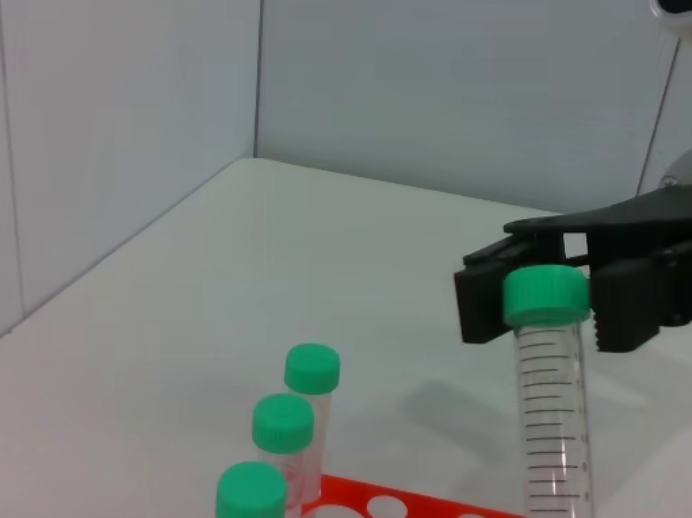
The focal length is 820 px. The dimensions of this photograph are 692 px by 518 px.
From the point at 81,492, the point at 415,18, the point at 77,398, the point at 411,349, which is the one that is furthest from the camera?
the point at 415,18

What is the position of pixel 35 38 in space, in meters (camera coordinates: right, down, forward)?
(-0.172, -0.123, 0.467)

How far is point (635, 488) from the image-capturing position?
1.445 feet

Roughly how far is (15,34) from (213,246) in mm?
232

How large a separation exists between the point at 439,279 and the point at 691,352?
18.6cm

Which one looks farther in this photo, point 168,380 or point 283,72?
point 283,72

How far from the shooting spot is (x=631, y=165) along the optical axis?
77.3 centimetres

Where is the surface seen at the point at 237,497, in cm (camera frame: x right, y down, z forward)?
(-3.1, 6.9, 23.9)

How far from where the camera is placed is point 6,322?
1.656 feet

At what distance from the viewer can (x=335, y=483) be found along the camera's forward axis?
0.340 meters

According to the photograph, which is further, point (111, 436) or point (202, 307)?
point (202, 307)

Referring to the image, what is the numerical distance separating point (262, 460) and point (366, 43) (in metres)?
0.573

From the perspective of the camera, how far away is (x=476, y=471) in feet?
1.437

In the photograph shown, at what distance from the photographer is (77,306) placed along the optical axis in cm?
54.0

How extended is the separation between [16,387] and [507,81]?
1.662 ft

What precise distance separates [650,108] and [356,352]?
399 mm

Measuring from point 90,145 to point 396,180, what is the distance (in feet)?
1.169

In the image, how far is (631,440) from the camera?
18.85 inches

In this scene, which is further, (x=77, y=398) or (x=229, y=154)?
(x=229, y=154)

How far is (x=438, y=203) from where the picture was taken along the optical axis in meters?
0.773

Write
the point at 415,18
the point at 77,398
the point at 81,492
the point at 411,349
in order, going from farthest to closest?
1. the point at 415,18
2. the point at 411,349
3. the point at 77,398
4. the point at 81,492

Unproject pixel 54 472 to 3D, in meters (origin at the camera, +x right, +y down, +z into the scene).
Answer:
(-0.140, 0.103, 0.405)

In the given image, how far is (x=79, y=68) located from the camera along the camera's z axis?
1.690 ft
